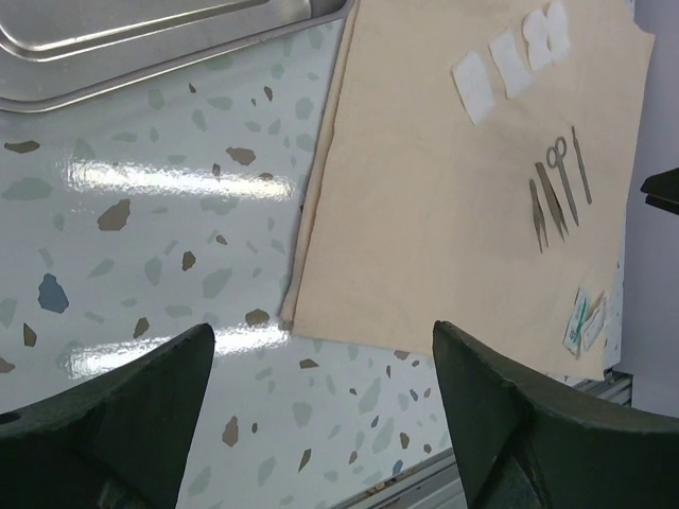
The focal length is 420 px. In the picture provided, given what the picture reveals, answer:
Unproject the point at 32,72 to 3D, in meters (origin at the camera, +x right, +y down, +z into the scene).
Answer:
(-0.160, -0.094, 0.209)

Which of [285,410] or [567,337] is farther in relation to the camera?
[567,337]

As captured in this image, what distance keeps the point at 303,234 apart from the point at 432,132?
173mm

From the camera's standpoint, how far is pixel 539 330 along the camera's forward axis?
1.777 ft

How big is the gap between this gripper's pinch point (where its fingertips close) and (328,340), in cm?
18.9

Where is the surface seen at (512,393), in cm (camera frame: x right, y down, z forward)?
(3.4, 2.7, 8.3)

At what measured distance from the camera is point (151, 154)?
246 millimetres

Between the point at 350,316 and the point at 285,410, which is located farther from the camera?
the point at 350,316

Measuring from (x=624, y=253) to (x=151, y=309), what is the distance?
0.789 metres

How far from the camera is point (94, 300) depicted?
0.231m

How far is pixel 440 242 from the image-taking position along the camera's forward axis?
0.408 metres

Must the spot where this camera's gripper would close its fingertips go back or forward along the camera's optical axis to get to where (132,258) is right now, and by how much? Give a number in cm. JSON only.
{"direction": "forward", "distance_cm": 9.4}

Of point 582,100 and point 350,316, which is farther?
point 582,100

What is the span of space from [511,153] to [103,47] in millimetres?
415

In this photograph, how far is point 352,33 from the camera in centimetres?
32.7

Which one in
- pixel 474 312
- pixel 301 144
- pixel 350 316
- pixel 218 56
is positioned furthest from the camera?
pixel 474 312

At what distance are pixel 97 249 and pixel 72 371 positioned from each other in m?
0.069

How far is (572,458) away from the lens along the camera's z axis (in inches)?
2.38

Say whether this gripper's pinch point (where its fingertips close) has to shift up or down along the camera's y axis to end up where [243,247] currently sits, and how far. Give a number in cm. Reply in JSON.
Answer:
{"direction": "up", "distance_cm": 3.2}

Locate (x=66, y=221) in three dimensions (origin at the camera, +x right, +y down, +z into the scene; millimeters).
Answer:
(-151, -20, 221)

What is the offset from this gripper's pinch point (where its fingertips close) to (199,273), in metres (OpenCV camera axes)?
(-0.086, -0.015, 0.119)

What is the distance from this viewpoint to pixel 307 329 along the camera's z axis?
0.314 metres

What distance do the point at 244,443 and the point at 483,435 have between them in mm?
240

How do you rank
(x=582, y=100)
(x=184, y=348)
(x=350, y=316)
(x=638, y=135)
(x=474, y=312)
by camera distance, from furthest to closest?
(x=638, y=135) → (x=582, y=100) → (x=474, y=312) → (x=350, y=316) → (x=184, y=348)

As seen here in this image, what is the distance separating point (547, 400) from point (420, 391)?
34.6 centimetres

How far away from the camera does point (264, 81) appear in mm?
289

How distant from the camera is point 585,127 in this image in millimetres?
596
